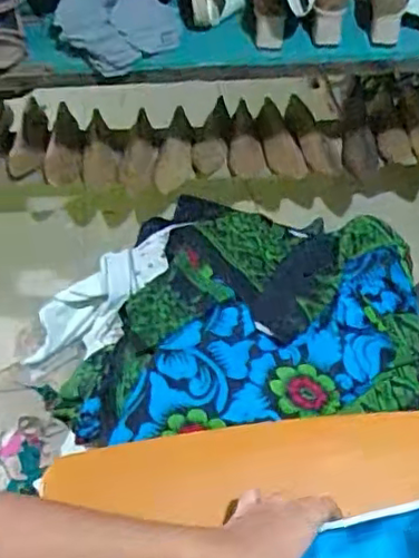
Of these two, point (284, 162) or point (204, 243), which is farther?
point (284, 162)

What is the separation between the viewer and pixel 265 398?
2.487ft

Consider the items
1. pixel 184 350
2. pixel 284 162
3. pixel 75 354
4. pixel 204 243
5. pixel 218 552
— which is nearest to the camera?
pixel 218 552

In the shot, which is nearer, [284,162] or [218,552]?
[218,552]

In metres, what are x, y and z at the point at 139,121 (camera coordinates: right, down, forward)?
(-0.159, -0.359, 1.610)

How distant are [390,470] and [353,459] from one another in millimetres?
37

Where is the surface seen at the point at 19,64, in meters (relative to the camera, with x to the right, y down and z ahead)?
(-0.303, -0.341, 1.130)

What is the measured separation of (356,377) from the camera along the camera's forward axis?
0.80 meters

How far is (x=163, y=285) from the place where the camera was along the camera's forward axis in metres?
0.89

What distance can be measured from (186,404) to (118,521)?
0.31 meters

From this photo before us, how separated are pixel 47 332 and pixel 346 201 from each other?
3.307 ft

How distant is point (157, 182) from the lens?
1.52 metres

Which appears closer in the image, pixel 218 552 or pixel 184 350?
pixel 218 552

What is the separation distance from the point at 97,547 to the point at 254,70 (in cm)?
97.0

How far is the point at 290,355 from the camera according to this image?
2.604 feet

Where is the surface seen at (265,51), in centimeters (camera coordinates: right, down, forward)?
(9.9, -38.9, 119.9)

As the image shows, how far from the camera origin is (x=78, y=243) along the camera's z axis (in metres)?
1.85

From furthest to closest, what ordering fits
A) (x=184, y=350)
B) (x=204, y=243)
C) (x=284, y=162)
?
(x=284, y=162) → (x=204, y=243) → (x=184, y=350)

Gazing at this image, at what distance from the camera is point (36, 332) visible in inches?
41.24

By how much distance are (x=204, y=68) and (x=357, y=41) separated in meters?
0.27

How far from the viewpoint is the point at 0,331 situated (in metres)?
1.50

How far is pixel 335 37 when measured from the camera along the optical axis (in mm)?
1183

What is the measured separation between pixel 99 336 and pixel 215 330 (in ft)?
0.79
